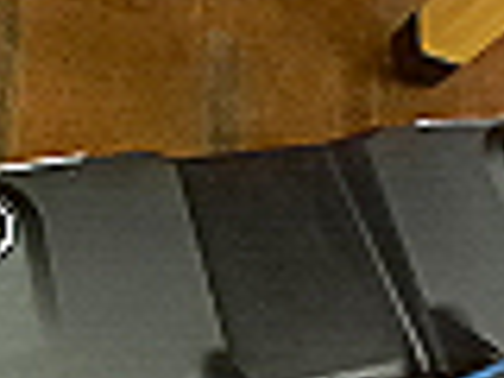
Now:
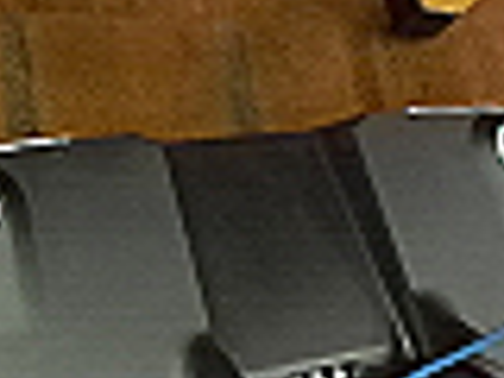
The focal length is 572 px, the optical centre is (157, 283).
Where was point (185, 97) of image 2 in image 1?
[165, 97]
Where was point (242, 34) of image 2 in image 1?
[236, 47]
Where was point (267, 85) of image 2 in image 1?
[252, 100]
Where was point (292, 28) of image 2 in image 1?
[290, 51]
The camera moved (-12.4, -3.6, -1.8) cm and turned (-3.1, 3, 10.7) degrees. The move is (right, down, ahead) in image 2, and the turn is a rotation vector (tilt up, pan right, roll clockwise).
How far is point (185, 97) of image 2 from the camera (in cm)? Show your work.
Match in image 1: (165, 97)
Lens distortion: small
With the camera's turn undone = (165, 97) rotated by (3.1, -3, -10.7) degrees = (97, 66)
Parallax in x = 97 - 185 = -88 px
Pixels from centre = 97 - 157 = -60 px
Depth = (focal length × move right - pixels from centre × move ahead) / parallax = (572 × (-12.4) - (-60) × (-1.8)) / (-88) = (-7092.8 - 108) / (-88) = -7200.8 / (-88) = 81.8 cm
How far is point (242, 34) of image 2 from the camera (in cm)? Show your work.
Match in image 1: (236, 47)
Lens distortion: small
With the camera's turn undone = (236, 47) rotated by (3.1, -3, -10.7) degrees = (158, 3)
Parallax in x = 158 - 242 = -84 px
Pixels from centre = 158 - 157 = 1 px
Depth = (focal length × move right - pixels from centre × move ahead) / parallax = (572 × (-12.4) - 1 × (-1.8)) / (-84) = (-7092.8 - (-1.8)) / (-84) = -7091 / (-84) = 84.4 cm
